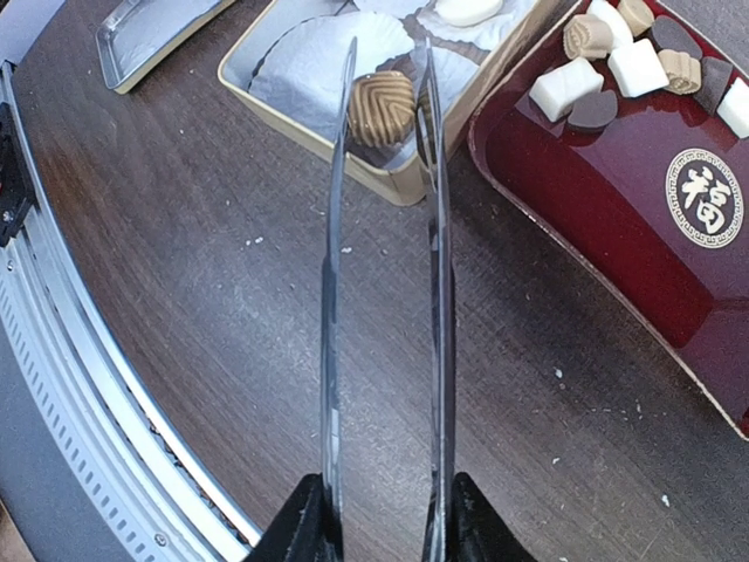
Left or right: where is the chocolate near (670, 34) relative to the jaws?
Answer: Right.
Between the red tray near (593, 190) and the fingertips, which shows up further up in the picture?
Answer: The red tray near (593, 190).
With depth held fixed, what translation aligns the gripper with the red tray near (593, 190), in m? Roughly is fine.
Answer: 0.10 metres to the right, then 0.06 metres up.
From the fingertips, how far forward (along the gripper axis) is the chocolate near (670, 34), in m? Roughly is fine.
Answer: 0.13 metres.
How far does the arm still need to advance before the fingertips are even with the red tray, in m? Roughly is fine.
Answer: 0.11 metres.
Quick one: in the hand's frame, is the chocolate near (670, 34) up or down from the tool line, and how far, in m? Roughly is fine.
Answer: 0.15 metres up.
